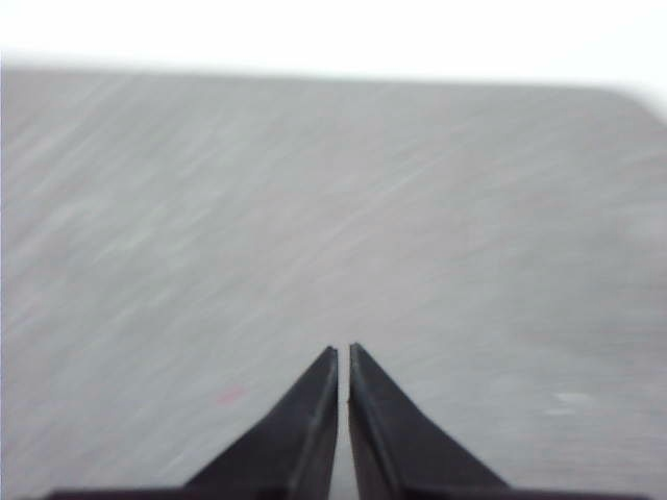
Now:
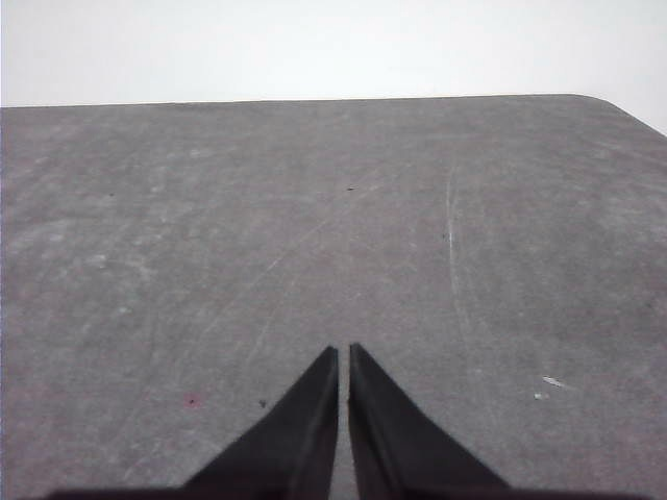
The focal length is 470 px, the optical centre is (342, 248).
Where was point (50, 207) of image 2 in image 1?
[83, 184]
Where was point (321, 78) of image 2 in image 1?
[350, 56]
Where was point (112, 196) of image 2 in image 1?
[142, 175]
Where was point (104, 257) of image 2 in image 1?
[138, 242]
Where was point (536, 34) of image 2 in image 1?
[575, 23]
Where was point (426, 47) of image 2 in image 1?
[461, 29]
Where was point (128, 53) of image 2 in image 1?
[157, 20]
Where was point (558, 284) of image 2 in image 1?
[578, 299]
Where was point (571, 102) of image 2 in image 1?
[604, 95]
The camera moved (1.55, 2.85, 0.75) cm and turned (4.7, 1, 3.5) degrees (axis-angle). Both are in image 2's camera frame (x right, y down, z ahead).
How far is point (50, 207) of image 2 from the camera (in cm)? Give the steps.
Match in image 1: (83, 184)
Lens distortion: small
Corrected for the turn = (83, 184) rotated by (-4.7, -1, -3.5) degrees = (72, 239)
Shift in y = 239 - 207 = 32 px
Pixels from centre = 239 - 248 = -9 px
Depth = (focal length * move down - pixels from centre * move ahead) / shift = (470 * 2.85 - (-9) * 0.75) / 32 = (1339.5 - (-6.75)) / 32 = 1346.25 / 32 = 42.1 cm
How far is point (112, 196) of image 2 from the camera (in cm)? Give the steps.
Match in image 1: (142, 175)
Lens distortion: small
Corrected for the turn = (142, 175) rotated by (-4.7, -1, -3.5) degrees = (131, 226)
Shift in y = 226 - 196 = 30 px
Pixels from centre = 226 - 248 = -22 px
Depth = (focal length * move down - pixels from centre * move ahead) / shift = (470 * 2.85 - (-22) * 0.75) / 30 = (1339.5 - (-16.5)) / 30 = 1356 / 30 = 45.2 cm
